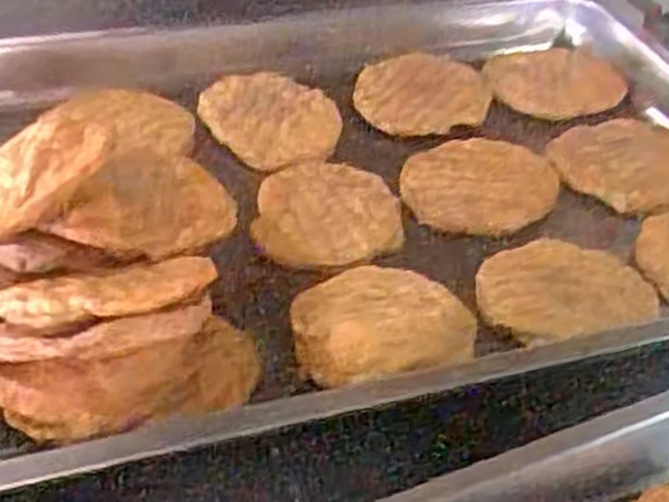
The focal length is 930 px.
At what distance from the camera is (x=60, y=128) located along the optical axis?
492 millimetres

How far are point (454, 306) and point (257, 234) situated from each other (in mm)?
141

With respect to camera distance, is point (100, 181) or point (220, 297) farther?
point (220, 297)

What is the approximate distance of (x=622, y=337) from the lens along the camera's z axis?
0.483 metres

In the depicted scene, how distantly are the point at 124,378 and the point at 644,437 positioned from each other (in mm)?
254

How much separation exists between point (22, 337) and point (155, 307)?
0.062 m

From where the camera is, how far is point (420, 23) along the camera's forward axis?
0.761 metres

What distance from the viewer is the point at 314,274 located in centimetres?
56.2

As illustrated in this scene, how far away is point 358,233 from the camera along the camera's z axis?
57.7 centimetres

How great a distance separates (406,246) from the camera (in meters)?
0.589

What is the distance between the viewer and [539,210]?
618 mm

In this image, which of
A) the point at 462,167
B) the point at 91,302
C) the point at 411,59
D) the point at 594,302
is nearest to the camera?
the point at 91,302

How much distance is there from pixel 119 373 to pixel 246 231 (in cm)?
16.0

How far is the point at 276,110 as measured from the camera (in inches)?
26.79

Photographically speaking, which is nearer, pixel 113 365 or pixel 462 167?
pixel 113 365

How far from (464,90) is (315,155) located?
14.8 cm

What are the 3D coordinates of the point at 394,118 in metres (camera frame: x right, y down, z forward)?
(0.045, -0.099, 0.692)

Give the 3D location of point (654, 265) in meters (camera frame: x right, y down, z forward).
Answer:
(0.200, 0.009, 0.577)

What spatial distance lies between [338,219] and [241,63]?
0.181 metres

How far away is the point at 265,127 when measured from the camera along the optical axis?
2.187ft

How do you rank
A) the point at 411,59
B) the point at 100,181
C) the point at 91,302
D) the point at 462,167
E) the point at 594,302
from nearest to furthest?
the point at 91,302 < the point at 100,181 < the point at 594,302 < the point at 462,167 < the point at 411,59

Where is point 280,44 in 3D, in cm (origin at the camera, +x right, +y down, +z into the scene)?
(-4.1, -15.8, 70.9)

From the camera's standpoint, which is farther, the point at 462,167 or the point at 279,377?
the point at 462,167
